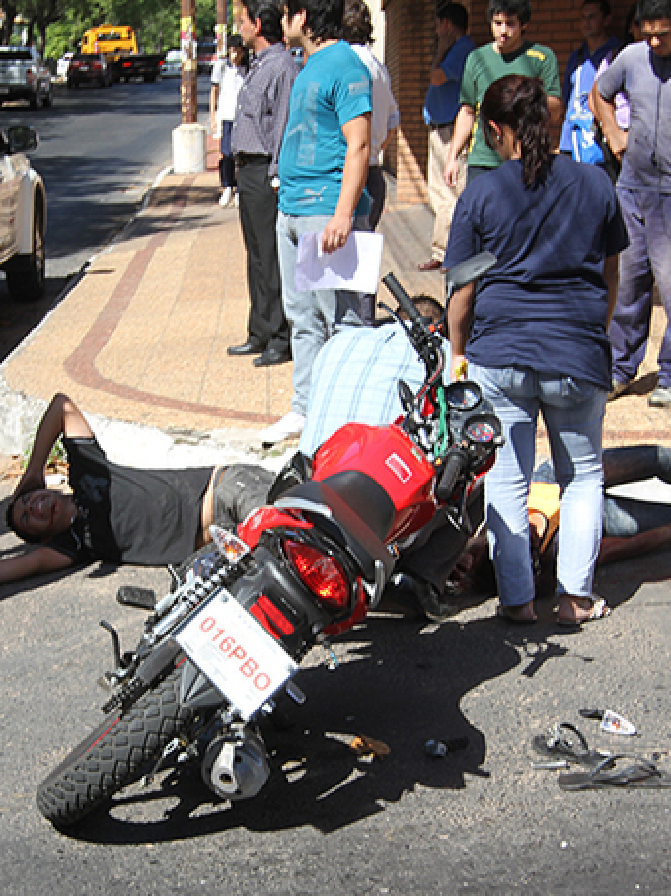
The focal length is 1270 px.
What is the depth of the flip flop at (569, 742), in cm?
387.5
